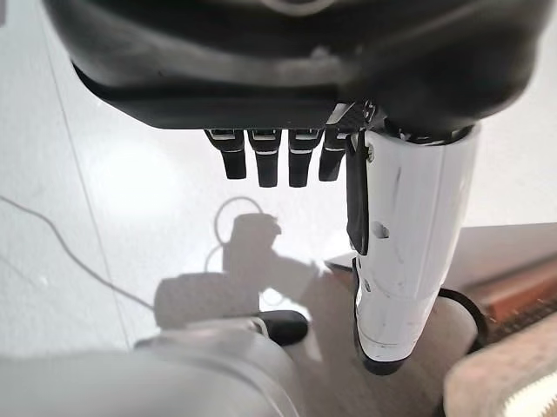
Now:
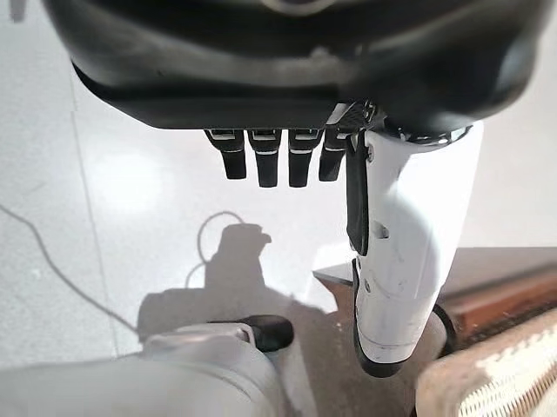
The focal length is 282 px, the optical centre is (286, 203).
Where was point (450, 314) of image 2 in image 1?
[478, 303]
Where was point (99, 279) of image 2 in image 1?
[107, 283]
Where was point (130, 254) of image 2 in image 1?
[136, 256]
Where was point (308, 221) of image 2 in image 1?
[316, 209]
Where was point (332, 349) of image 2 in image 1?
[349, 339]
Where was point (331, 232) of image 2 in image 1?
[340, 222]
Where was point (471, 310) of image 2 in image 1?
[502, 298]
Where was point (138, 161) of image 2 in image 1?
[136, 159]
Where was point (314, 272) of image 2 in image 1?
[326, 262]
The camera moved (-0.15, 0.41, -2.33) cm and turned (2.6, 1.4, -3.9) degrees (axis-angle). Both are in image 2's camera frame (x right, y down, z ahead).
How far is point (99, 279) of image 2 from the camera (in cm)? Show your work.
In image 1: (107, 283)
Lens distortion: small
With the camera's turn undone = (107, 283) rotated by (-2.6, -1.4, 3.9) degrees = (89, 285)
Shift in x = 89 - 99 = -10 px
Pixels from centre = 89 - 286 = -197 px
Depth = (focal length · move right - pixels from centre · move ahead) / shift = (282 · (-0.15) - (-197) · (-2.33)) / (-10) = (-42.3 - 459.01) / (-10) = -501.31 / (-10) = 50.1 cm
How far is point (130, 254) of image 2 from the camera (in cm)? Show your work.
In image 1: (136, 256)
Lens distortion: small
With the camera's turn undone = (136, 256) rotated by (-2.6, -1.4, 3.9) degrees = (122, 259)
Shift in x = 122 - 130 = -8 px, too small to triangulate
Estimated depth ≈ 53.0 cm
